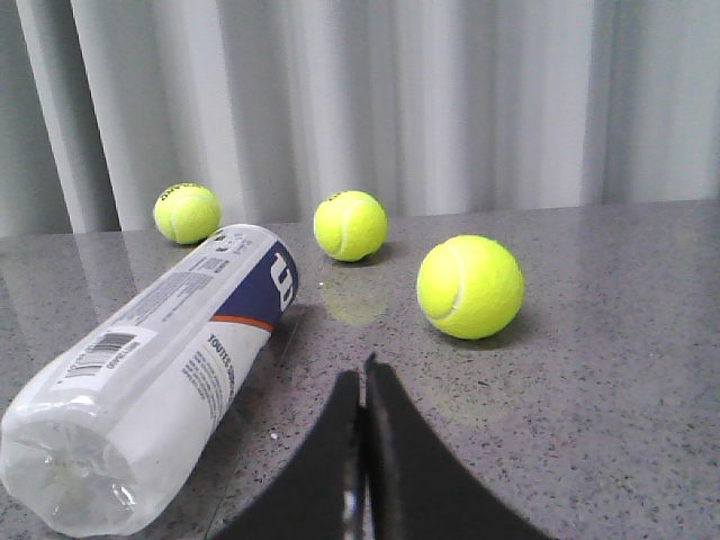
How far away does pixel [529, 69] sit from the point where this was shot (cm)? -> 62.2
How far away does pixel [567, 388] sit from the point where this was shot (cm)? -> 30.0
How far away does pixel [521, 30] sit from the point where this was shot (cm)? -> 61.0
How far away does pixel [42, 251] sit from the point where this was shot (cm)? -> 63.1
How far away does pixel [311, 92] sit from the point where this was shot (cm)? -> 64.3
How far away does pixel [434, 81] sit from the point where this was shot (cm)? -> 62.0
